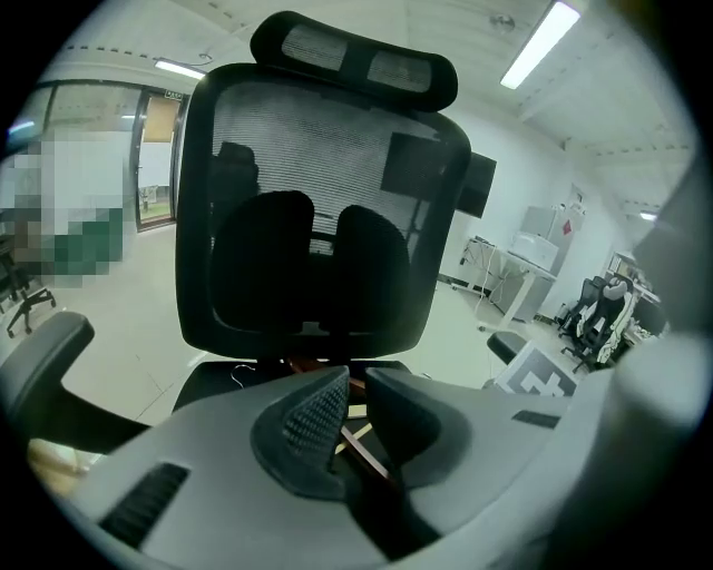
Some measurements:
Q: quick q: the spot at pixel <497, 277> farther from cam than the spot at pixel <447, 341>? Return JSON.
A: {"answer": true}
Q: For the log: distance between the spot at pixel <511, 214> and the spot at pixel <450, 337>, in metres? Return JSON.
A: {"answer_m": 2.93}
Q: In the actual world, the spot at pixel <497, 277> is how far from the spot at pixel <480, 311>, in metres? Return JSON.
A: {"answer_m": 1.13}
